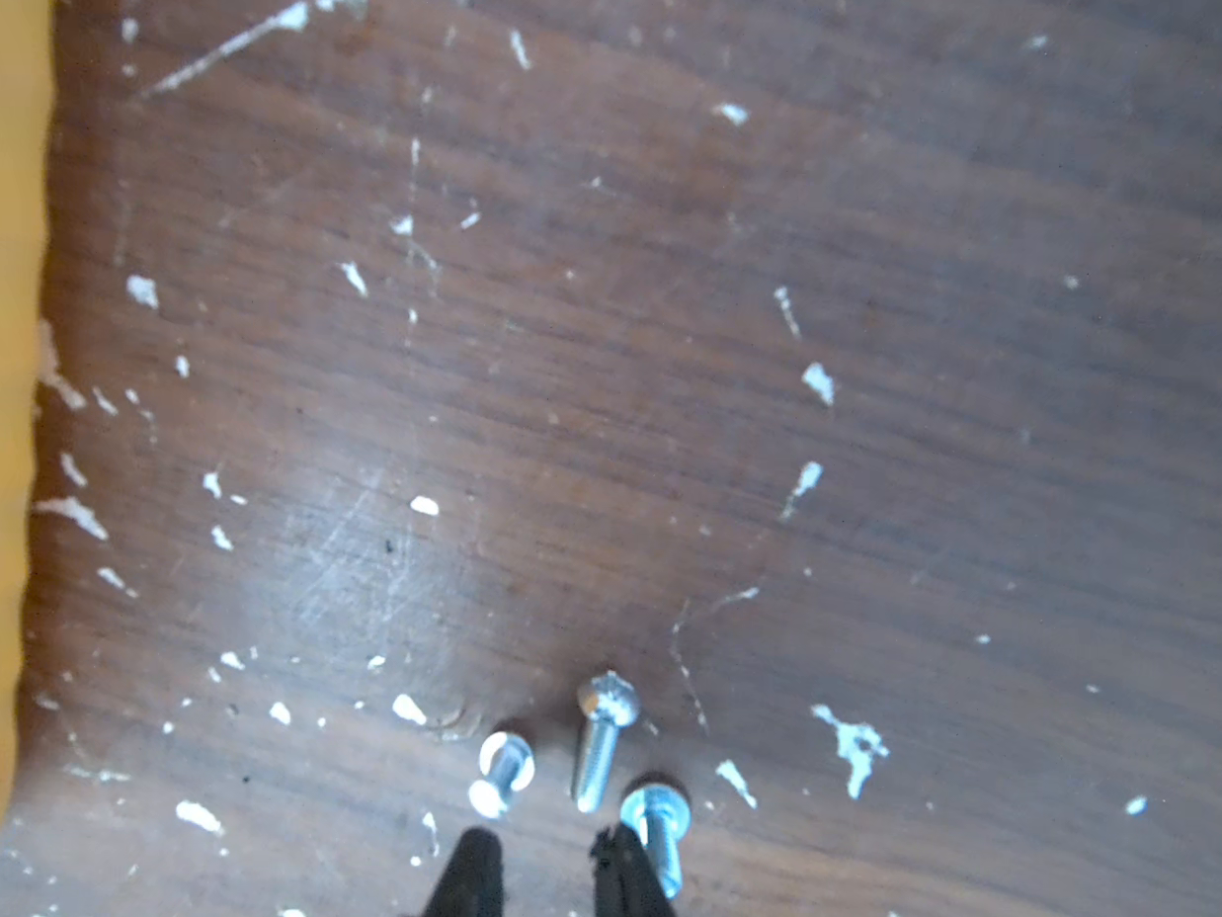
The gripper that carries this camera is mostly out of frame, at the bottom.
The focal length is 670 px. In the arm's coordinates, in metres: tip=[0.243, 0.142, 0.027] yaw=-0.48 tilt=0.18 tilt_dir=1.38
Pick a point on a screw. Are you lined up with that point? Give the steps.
Screw: pixel (607, 697)
Where the gripper would land: (546, 773)
Error right in the image ≈ 0.009 m
Error up in the image ≈ 0.018 m
Image right, in the arm's axes = (cos(yaw), sin(yaw)) = (cos(-0.48), sin(-0.48)) = (0.887, -0.462)
Image up, in the arm's axes = (-sin(yaw), cos(yaw)) = (0.462, 0.887)
Move = error right × image right + error up × image up = 0.009 × (0.887, -0.462) + 0.018 × (0.462, 0.887) = (0.016, 0.012) m
Target = tip + move = (0.243, 0.142) + (0.016, 0.012) = (0.259, 0.154) m
Length of the move = √(0.016² + 0.012²) = 0.02000 m
Lined up (within 0.02 m)? 0.02000 ≥ 0.02, so no
